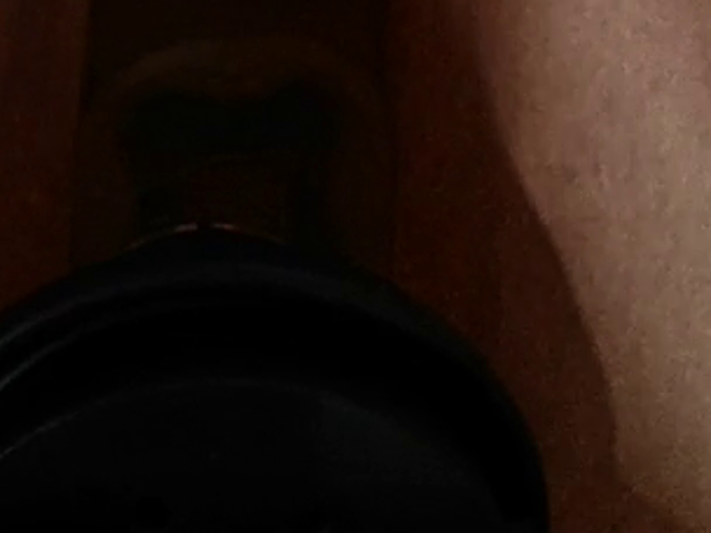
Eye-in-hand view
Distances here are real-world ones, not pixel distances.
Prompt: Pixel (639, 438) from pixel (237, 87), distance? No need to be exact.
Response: About 15 cm

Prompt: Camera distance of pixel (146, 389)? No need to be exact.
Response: About 7 cm

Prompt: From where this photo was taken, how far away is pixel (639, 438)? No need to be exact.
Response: About 11 cm

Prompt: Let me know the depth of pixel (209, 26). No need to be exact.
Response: About 22 cm

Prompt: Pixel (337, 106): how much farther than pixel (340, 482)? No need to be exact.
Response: About 15 cm

